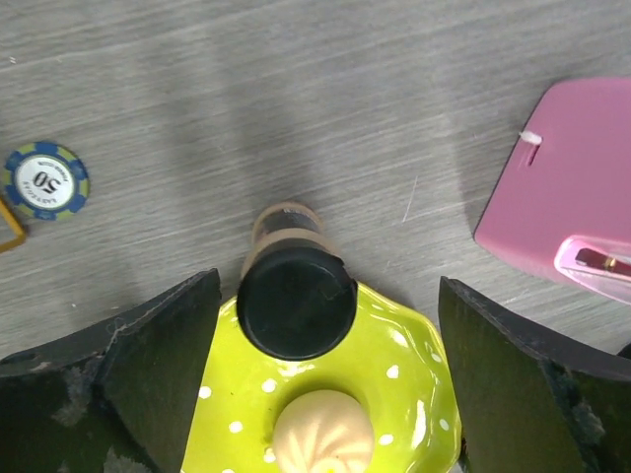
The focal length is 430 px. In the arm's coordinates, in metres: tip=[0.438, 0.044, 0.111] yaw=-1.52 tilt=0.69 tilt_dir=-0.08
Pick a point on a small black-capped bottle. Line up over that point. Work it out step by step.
Small black-capped bottle: pixel (297, 293)
Spot straight below the gripper: (326, 285)
Gap right in the image ≈ -0.010 m
Gap up in the image ≈ 0.001 m
Image right, in the arm's axes = (cos(yaw), sin(yaw)) = (cos(-1.52), sin(-1.52)) = (0.051, -0.999)
Image up, in the arm's axes = (-sin(yaw), cos(yaw)) = (0.999, 0.051)
Move = gap right × image right + gap up × image up = -0.010 × (0.051, -0.999) + 0.001 × (0.999, 0.051) = (0.000, 0.010) m
Target = tip + move = (0.438, 0.044) + (0.000, 0.010) = (0.438, 0.054) m
Distance to move = √(0.000² + 0.010²) = 0.010 m
Lined up before the move (within 0.02 m)? 0.010 < 0.02, so yes
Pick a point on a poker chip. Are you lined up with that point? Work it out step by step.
Poker chip: pixel (46, 179)
Spot straight below the gripper: (326, 285)
Gap right in the image ≈ -0.136 m
Gap up in the image ≈ 0.031 m
Image right, in the arm's axes = (cos(yaw), sin(yaw)) = (cos(-1.52), sin(-1.52)) = (0.051, -0.999)
Image up, in the arm's axes = (-sin(yaw), cos(yaw)) = (0.999, 0.051)
Move = gap right × image right + gap up × image up = -0.136 × (0.051, -0.999) + 0.031 × (0.999, 0.051) = (0.024, 0.137) m
Target = tip + move = (0.438, 0.044) + (0.024, 0.137) = (0.462, 0.181) m
Distance to move = √(0.024² + 0.137²) = 0.139 m
Lined up (within 0.02 m)? 0.139 ≥ 0.02, so no
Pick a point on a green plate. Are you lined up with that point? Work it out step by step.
Green plate: pixel (384, 367)
Spot straight below the gripper: (326, 285)
Gap right in the image ≈ 0.045 m
Gap up in the image ≈ -0.084 m
Image right, in the arm's axes = (cos(yaw), sin(yaw)) = (cos(-1.52), sin(-1.52)) = (0.051, -0.999)
Image up, in the arm's axes = (-sin(yaw), cos(yaw)) = (0.999, 0.051)
Move = gap right × image right + gap up × image up = 0.045 × (0.051, -0.999) + (-0.084) × (0.999, 0.051) = (-0.082, -0.049) m
Target = tip + move = (0.438, 0.044) + (-0.082, -0.049) = (0.356, -0.005) m
Distance to move = √((-0.082)² + (-0.049)²) = 0.096 m
Lined up (within 0.02 m)? 0.096 ≥ 0.02, so no
